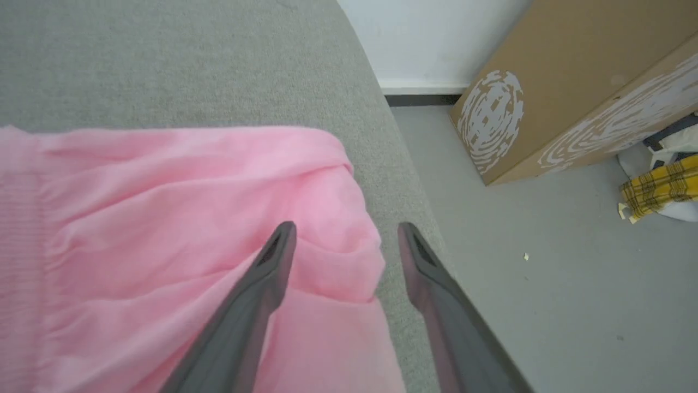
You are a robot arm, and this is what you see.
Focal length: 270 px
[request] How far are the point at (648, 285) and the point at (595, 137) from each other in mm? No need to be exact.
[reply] about 434 mm
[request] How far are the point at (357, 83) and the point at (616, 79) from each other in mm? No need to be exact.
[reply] about 419 mm
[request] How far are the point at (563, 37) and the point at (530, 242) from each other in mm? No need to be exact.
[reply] about 417 mm
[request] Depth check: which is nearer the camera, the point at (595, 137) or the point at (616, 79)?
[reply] the point at (616, 79)
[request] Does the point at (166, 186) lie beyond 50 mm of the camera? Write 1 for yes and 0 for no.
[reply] 1
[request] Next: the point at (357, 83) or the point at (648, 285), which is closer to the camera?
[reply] the point at (357, 83)
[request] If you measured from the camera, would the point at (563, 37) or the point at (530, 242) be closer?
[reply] the point at (563, 37)
